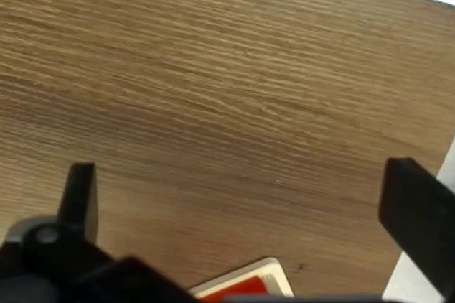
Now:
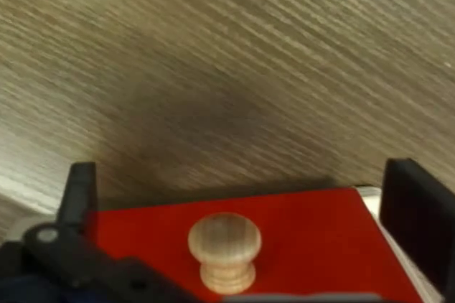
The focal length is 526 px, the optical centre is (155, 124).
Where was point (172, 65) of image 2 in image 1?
[134, 225]
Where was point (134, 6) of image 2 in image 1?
[103, 201]
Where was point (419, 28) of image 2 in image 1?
[259, 169]
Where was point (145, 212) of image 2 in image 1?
out of view
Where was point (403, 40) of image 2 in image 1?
[253, 177]
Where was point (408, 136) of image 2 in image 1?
[280, 224]
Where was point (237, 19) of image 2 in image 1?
[160, 192]
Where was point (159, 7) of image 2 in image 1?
[117, 198]
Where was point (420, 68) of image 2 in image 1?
[269, 188]
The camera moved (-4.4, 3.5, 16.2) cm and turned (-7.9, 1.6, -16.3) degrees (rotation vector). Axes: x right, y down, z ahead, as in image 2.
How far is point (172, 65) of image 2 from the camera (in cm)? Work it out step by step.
Match in image 1: (134, 225)
Lens distortion: small
Without the rotation = (134, 225) rotated by (7.9, -1.6, 16.3) degrees = (103, 141)
Disparity in y = 141 − 65 = 76 px
Pixels from centre = 141 − 124 = 17 px
Depth = (focal length × move down − pixels from centre × move ahead) ÷ disparity = (526 × 3.5 − 17 × 16.2) ÷ 76 = (1841 − 275.4) ÷ 76 = 1565.6 ÷ 76 = 20.6 cm
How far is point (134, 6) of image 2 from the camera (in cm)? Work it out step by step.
Match in image 1: (103, 201)
Lens distortion: small
Without the rotation = (103, 201) rotated by (7.9, -1.6, 16.3) degrees = (80, 109)
Disparity in y = 109 − 6 = 103 px
Pixels from centre = 109 − 124 = -15 px
Depth = (focal length × move down − pixels from centre × move ahead) ÷ disparity = (526 × 3.5 − (-15) × 16.2) ÷ 103 = (1841 − (-243)) ÷ 103 = 2084 ÷ 103 = 20.2 cm
